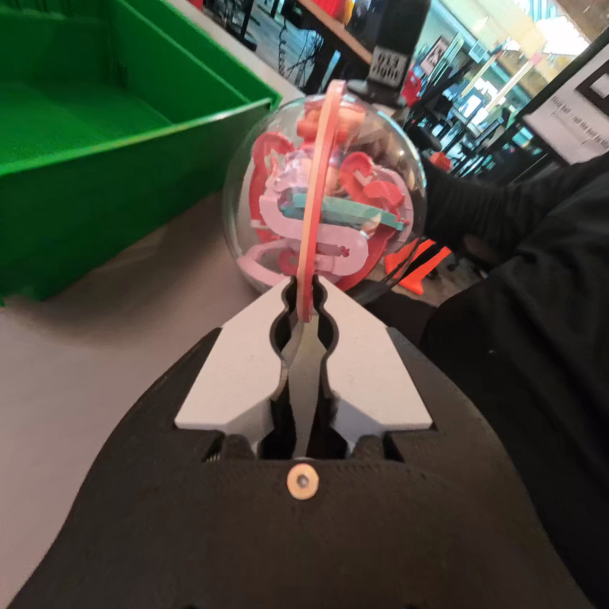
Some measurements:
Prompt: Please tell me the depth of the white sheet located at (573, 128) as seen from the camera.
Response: 21.5 inches

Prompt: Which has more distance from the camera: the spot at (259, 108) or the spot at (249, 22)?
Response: the spot at (249, 22)

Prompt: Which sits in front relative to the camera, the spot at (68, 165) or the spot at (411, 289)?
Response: the spot at (68, 165)

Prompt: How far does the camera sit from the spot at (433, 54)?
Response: 113.8 inches

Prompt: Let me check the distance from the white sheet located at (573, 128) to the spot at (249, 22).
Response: 196.5 inches

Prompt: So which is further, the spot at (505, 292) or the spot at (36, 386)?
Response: the spot at (505, 292)

